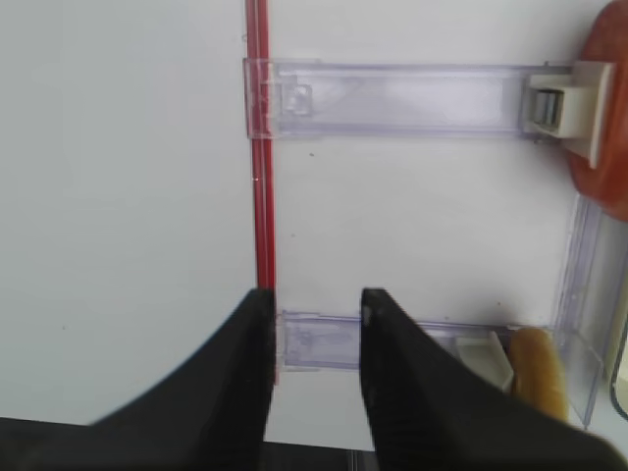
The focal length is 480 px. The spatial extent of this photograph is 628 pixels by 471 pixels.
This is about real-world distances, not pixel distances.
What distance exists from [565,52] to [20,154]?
28.2cm

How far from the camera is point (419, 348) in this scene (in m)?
0.086

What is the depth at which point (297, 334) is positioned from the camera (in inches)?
11.28

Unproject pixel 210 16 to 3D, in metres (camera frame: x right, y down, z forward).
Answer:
(-0.050, -0.094, 0.232)

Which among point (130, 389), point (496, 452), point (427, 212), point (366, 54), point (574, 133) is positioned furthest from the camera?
point (130, 389)

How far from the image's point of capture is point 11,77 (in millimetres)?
251

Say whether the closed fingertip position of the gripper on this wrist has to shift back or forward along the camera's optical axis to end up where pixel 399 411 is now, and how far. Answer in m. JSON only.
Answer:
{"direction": "back", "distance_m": 0.044}

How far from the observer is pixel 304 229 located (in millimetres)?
264

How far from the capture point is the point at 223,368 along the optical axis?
80 mm

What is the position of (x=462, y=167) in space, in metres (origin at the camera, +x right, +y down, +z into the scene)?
(0.075, -0.023, 0.244)

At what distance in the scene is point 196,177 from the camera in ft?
0.852

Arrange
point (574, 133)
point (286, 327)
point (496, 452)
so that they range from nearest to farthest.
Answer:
point (496, 452) → point (574, 133) → point (286, 327)

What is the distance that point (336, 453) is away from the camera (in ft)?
1.039

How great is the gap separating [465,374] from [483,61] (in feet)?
0.607

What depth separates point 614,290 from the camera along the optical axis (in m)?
0.256

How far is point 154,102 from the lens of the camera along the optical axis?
0.815 feet

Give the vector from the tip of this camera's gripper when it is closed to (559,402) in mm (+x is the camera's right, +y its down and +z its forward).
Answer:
(97, 48, 74)

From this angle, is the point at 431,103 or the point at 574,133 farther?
the point at 431,103

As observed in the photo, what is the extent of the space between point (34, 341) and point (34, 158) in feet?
0.400

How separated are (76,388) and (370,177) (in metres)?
0.238

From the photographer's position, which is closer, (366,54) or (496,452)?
(496,452)

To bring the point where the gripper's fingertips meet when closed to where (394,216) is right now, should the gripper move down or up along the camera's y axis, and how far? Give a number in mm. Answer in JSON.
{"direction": "up", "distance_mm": 26}

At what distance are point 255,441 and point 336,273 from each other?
0.593 ft

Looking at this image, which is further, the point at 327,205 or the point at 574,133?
the point at 327,205

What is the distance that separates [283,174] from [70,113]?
116 millimetres

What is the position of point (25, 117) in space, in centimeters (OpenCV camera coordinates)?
(-15.4, -5.1, 25.8)

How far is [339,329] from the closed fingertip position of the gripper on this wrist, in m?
0.167
